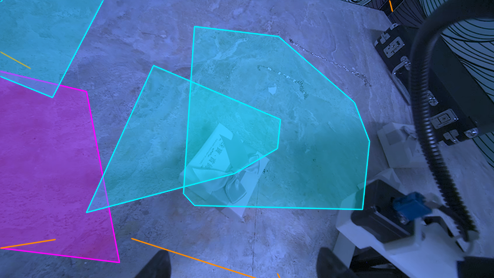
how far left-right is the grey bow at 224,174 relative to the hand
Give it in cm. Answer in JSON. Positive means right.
{"right_cm": -1.9}
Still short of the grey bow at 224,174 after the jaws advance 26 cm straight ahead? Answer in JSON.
{"answer": false}
